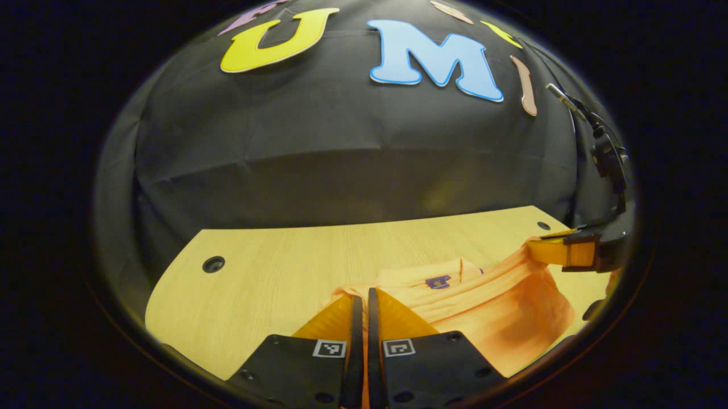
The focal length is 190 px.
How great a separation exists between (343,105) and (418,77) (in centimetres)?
20.2

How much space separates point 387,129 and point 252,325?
0.470 meters

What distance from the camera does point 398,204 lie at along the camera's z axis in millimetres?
437

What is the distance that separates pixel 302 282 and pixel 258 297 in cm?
7.9

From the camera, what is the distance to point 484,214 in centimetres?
46.0

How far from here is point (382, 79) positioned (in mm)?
306

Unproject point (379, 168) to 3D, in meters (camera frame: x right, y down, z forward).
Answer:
(0.034, -0.103, 0.395)

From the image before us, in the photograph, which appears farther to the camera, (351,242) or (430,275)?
(351,242)

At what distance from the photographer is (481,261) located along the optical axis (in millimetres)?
275

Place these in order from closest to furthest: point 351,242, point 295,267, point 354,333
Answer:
1. point 354,333
2. point 295,267
3. point 351,242

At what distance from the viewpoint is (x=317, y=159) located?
374 mm

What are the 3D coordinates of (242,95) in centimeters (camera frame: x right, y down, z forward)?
(-30.1, -32.0, 28.4)

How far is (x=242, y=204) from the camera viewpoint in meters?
0.399

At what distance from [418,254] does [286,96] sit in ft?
1.551

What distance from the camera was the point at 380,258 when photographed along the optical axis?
0.313 meters

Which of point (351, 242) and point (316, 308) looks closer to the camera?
point (316, 308)

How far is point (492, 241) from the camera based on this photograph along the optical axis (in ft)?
1.087

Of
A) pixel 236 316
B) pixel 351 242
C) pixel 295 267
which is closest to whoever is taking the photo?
pixel 236 316

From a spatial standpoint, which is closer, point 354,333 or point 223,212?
point 354,333

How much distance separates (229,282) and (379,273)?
0.264m

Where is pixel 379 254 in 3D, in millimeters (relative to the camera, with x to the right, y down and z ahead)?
(29, 93, 325)

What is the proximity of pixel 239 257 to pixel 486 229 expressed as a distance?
1.886 ft

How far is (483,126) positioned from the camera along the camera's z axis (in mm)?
367
